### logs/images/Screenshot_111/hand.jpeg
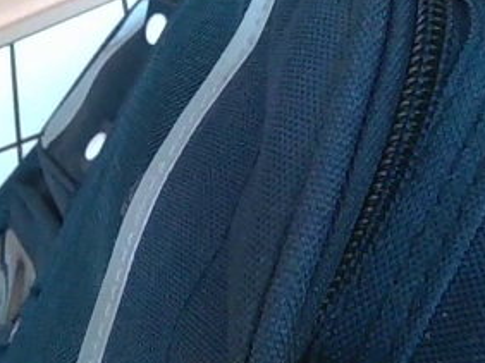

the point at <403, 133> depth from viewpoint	9.2 centimetres
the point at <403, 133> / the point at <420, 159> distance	0.5 centimetres
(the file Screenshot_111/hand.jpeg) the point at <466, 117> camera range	9.7 centimetres
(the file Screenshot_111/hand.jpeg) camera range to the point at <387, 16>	9.4 centimetres
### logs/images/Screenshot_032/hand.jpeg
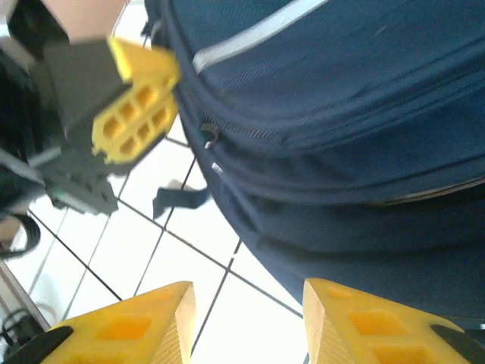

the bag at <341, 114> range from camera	10.0 centimetres
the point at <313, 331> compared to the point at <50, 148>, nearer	The point at <313, 331>
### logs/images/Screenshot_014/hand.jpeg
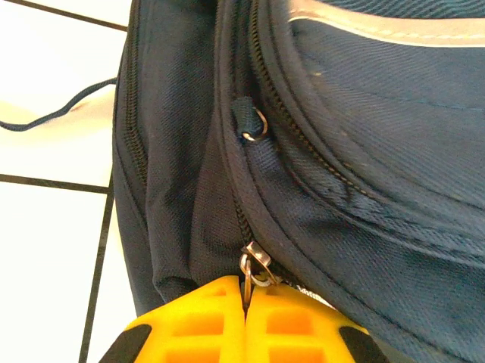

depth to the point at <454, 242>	7.3 centimetres
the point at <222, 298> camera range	7.6 centimetres
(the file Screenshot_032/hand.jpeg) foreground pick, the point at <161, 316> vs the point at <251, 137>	The point at <161, 316>
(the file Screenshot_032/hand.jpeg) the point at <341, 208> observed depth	14.1 centimetres
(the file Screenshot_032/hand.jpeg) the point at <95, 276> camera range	38.8 centimetres
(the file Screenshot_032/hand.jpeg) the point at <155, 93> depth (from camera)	15.5 centimetres
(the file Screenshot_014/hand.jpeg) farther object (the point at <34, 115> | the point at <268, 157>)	The point at <34, 115>
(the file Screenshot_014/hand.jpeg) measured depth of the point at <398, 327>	6.9 centimetres
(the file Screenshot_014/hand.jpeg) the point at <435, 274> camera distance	7.3 centimetres
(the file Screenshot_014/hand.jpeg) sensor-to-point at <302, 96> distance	7.8 centimetres
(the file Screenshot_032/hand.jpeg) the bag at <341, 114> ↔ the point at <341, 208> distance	5.6 centimetres
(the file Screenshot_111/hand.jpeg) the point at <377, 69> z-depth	9.2 centimetres
